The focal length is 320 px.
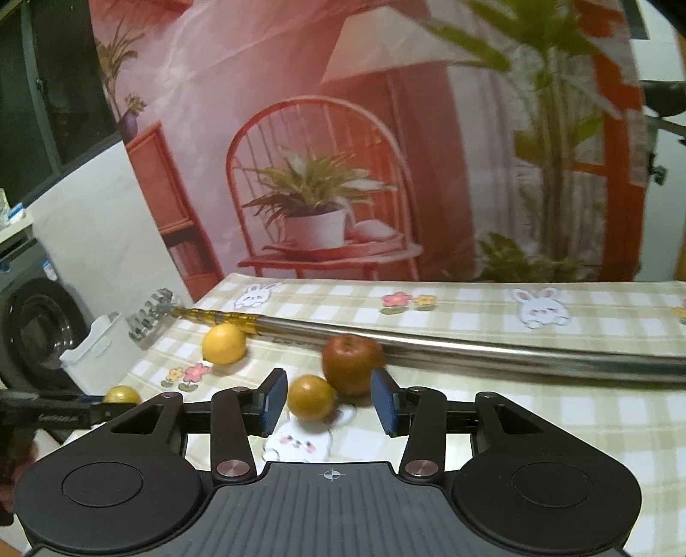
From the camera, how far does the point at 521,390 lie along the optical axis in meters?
0.262

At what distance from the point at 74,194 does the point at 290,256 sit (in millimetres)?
1136

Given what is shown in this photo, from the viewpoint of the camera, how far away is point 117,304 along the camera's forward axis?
1294 millimetres

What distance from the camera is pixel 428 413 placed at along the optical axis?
3.18 inches

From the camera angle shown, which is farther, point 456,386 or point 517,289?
point 517,289

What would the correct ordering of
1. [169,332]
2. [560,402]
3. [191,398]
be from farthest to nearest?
1. [169,332]
2. [191,398]
3. [560,402]

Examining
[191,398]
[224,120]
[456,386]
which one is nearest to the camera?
[456,386]

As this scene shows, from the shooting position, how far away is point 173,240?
870mm

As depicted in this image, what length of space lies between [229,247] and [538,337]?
0.743 m

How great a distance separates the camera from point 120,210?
1.126 meters

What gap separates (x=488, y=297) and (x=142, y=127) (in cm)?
90.0

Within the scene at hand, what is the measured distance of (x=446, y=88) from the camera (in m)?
0.437

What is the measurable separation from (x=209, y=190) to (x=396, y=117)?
1.584ft

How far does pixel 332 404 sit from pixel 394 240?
436mm

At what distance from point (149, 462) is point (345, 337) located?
27.4 cm

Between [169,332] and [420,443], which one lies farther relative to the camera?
[169,332]

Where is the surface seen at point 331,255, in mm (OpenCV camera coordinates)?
(3, -101, 731)

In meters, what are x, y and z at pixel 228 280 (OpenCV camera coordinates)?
(-0.225, -0.043, 0.684)

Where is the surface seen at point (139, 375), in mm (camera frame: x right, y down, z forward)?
(-318, 127, 457)

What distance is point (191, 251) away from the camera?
2.855ft

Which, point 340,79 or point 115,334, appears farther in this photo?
point 115,334

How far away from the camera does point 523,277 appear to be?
22.98 inches

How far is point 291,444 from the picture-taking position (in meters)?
0.292
